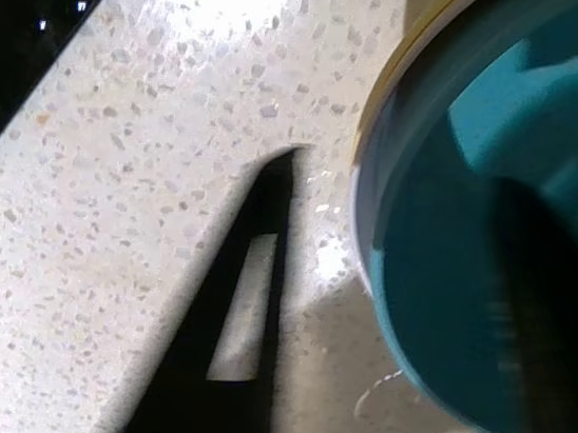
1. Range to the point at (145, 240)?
approximately 22.0 cm
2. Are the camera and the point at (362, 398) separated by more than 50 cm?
no
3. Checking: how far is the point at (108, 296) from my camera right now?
approximately 23.8 cm
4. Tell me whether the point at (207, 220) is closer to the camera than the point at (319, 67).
no
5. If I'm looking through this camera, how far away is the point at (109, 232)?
approximately 22.1 cm
